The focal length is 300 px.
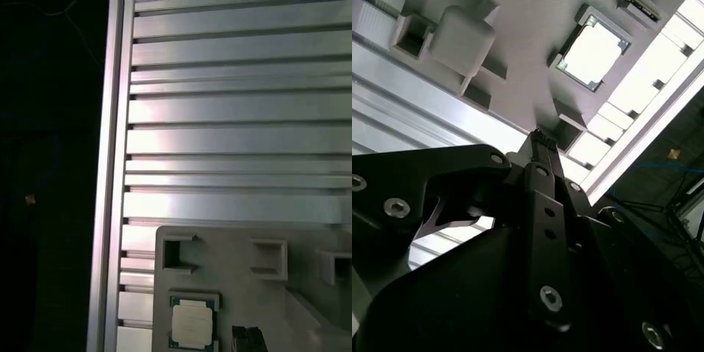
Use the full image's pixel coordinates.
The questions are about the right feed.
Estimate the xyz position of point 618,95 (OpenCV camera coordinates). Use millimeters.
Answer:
(98, -87, 328)

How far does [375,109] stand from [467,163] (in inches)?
10.84

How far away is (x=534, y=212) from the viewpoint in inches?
3.59

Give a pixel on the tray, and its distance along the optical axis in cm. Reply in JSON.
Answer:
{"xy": [522, 37], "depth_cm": 28.5}

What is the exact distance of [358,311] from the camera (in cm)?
6.7

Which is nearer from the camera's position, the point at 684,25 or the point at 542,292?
the point at 542,292

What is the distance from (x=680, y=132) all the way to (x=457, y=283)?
4.465 ft

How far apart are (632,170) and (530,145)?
1.27 metres

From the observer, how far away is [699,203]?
1.29 m

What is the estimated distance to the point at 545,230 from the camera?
87 millimetres

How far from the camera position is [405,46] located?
25.7cm

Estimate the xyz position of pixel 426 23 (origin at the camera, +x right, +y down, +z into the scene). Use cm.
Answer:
(-9.3, -14.0, 26.8)

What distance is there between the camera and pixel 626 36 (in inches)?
10.95

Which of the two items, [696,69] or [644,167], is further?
[644,167]

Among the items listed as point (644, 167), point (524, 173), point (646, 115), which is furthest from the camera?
point (644, 167)

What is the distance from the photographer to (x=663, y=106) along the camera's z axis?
0.34 meters

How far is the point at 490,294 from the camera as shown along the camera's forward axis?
0.07 m

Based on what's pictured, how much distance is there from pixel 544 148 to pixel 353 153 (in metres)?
0.29
